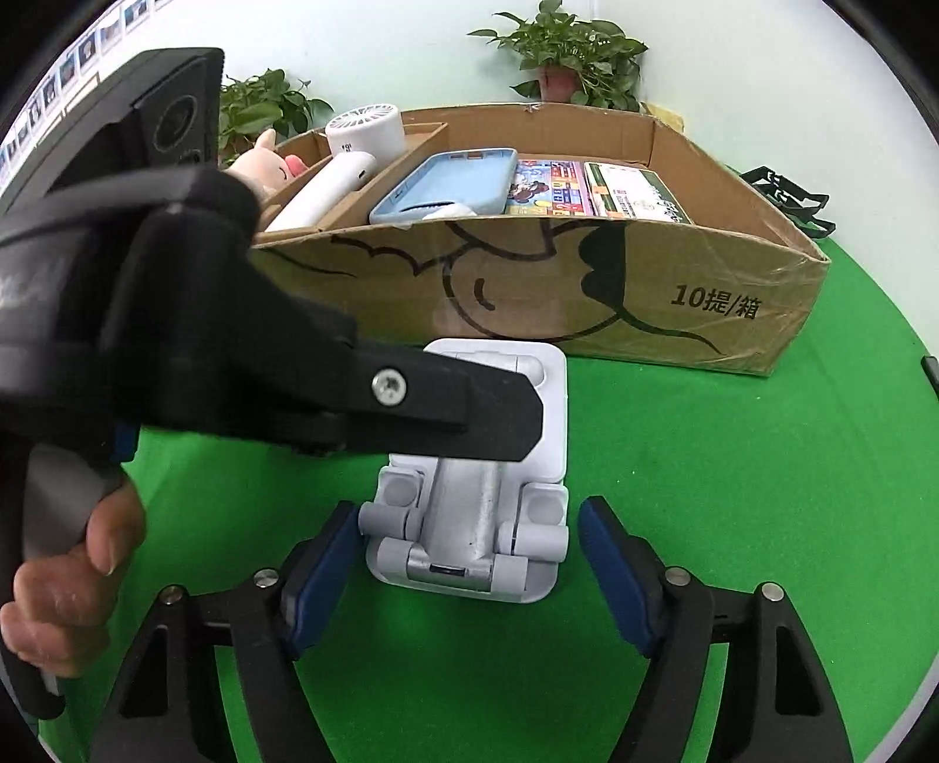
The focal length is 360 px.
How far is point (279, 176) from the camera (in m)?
0.208
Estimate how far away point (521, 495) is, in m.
0.108
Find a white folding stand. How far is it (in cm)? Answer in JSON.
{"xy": [448, 526], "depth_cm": 10.0}
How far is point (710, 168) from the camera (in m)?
0.176
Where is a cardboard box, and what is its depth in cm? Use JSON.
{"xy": [719, 292], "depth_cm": 10.4}
